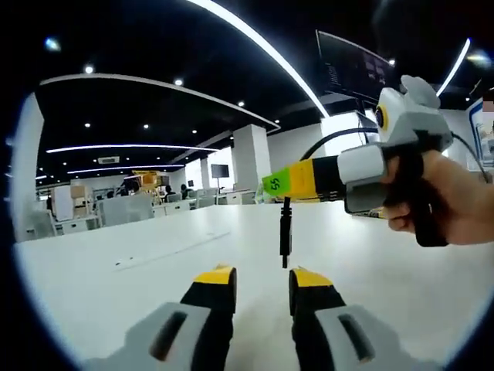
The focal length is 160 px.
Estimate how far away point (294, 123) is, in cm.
487.5
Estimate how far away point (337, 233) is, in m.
0.276
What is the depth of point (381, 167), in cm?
8.4
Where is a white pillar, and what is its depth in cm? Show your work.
Position in the image: (252, 166)
Opposite edges: (235, 157), (268, 155)
Size in pixels = sqrt((268 - 235)^2 + (157 - 155)^2) = 33 px
True size: about 94.0 cm
Distance = focal length * true size / size in pixels = 160 * 94.0 / 33 = 455.8 cm
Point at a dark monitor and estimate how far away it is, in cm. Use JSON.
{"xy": [218, 170], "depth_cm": 409.7}
